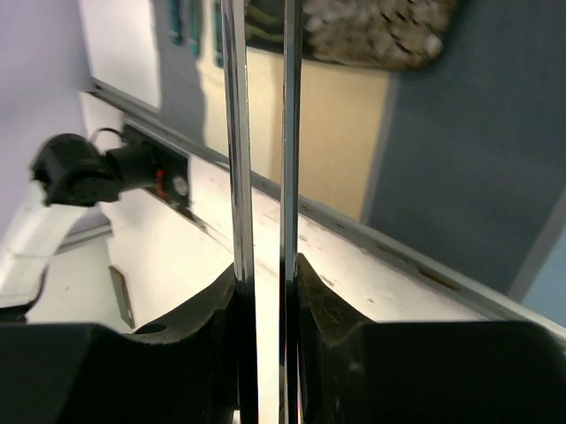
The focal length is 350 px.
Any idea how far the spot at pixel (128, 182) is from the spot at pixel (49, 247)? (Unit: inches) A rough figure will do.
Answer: 6
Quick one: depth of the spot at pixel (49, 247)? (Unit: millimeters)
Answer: 471
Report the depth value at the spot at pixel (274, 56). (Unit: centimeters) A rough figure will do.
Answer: 28
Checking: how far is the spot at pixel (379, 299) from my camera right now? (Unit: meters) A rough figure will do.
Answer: 0.29
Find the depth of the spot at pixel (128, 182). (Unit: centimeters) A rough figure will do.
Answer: 47
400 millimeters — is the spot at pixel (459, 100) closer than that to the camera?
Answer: yes
